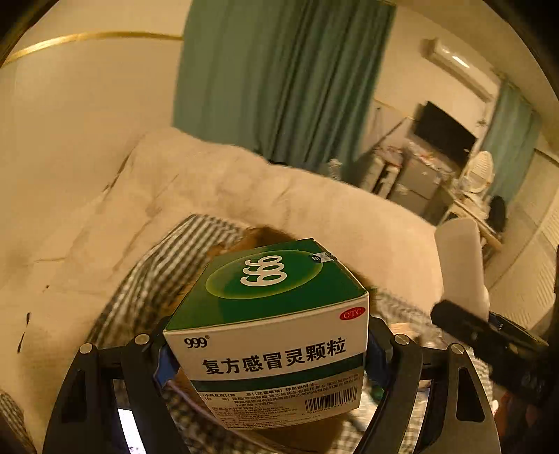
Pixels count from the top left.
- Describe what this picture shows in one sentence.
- A black gripper holds up a carton with Chinese lettering in a bedroom, with a bed, rumpled bedding and long curtains behind it.
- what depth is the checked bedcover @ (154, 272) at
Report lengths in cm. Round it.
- 33 centimeters
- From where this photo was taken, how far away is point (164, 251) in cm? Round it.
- 37 centimeters
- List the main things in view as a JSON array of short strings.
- ["medicine box", "black gripper", "pale bedding", "checked cloth", "green curtains", "monitor", "fan", "wall-mounted air conditioner"]
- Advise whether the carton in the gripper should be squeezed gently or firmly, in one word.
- Gently
